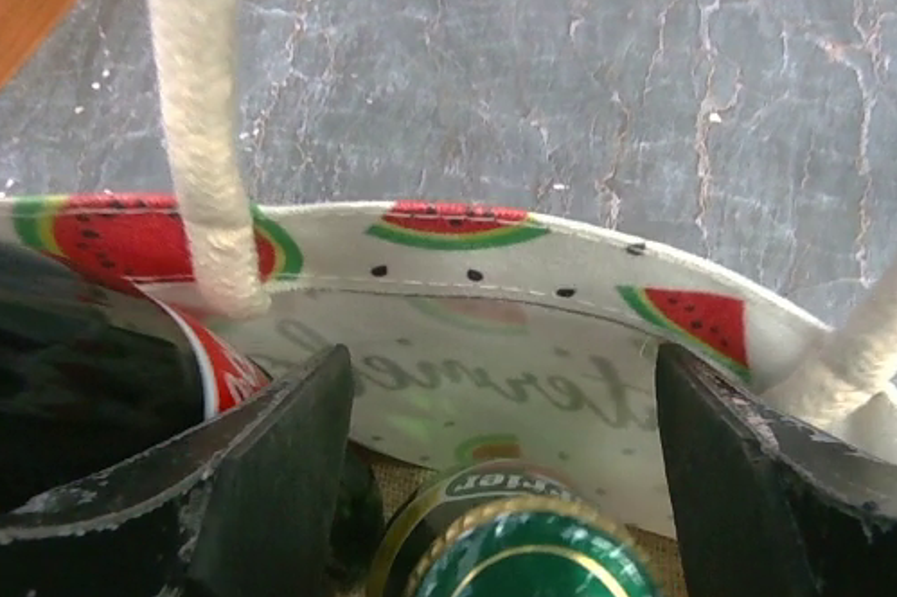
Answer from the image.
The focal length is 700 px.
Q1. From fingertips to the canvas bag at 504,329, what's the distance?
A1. 0.7 centimeters away.

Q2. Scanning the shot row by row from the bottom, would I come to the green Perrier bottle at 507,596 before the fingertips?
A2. Yes.

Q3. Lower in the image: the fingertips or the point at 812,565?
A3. The point at 812,565 is lower in the image.

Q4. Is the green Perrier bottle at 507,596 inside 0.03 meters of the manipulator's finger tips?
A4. no

